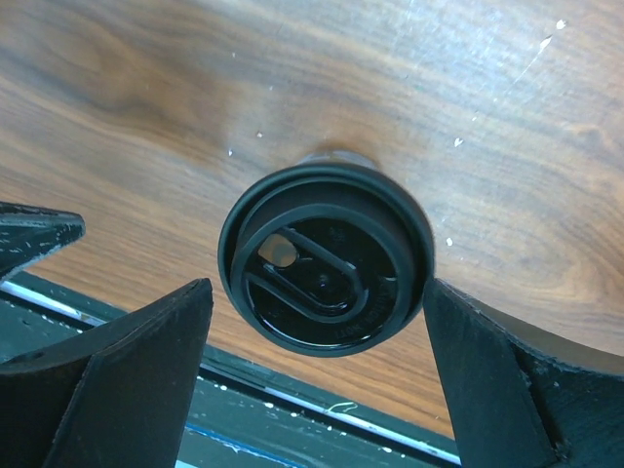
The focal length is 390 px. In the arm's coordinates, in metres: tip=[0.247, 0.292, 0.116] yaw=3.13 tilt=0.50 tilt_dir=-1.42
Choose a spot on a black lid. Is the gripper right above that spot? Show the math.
Black lid: pixel (326, 244)
Spot straight below the gripper: (316, 284)
Offset right in the picture ≈ 0.004 m
Offset up in the picture ≈ 0.019 m
Picture right, in the arm's axes = (cos(yaw), sin(yaw)) = (cos(3.13), sin(3.13)) = (-1.000, 0.012)
Picture up, in the arm's axes = (-sin(yaw), cos(yaw)) = (-0.012, -1.000)
Move = offset right × picture right + offset up × picture up = 0.004 × (-1.000, 0.012) + 0.019 × (-0.012, -1.000) = (-0.004, -0.019) m
Goal = tip + move = (0.247, 0.292) + (-0.004, -0.019) = (0.243, 0.273) m
Length of the move = √((-0.004)² + (-0.019)²) = 0.019 m
Lined up (within 0.02 m)? 0.019 < 0.02, so yes
